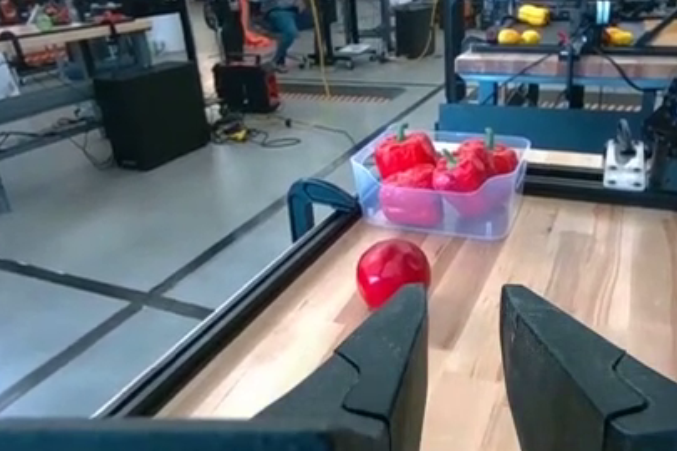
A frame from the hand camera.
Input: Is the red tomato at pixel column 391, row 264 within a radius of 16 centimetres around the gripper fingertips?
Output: No
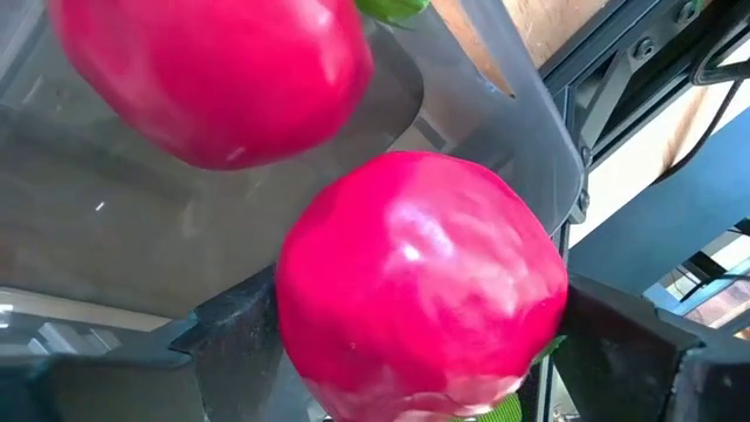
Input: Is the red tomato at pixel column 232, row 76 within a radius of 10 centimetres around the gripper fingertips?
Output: Yes
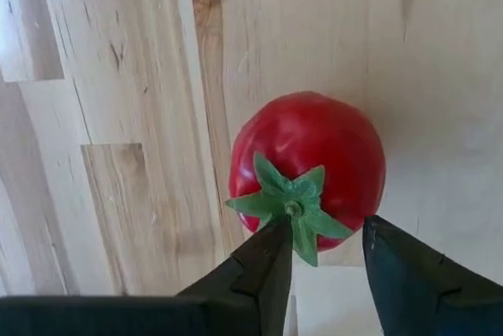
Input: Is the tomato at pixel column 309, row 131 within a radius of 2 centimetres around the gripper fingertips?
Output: No
